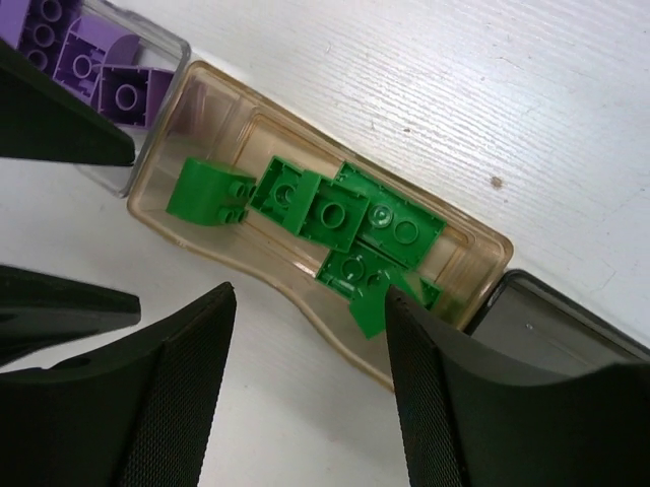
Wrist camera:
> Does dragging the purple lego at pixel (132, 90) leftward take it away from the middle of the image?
yes
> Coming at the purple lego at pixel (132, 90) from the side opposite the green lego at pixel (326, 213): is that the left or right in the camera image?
left
